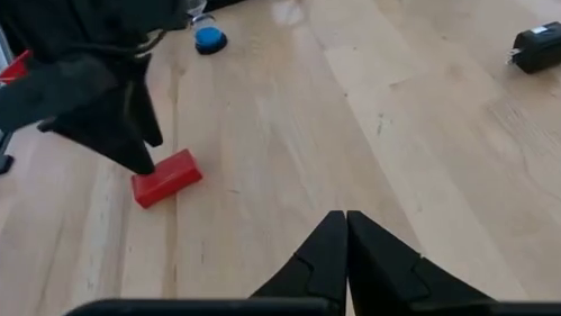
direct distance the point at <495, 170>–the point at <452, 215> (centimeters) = 5.6
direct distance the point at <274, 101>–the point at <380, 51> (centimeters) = 13.7
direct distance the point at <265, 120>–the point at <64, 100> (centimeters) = 21.3
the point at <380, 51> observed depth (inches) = 16.5
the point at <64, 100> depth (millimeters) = 202
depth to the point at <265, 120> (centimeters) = 39.1
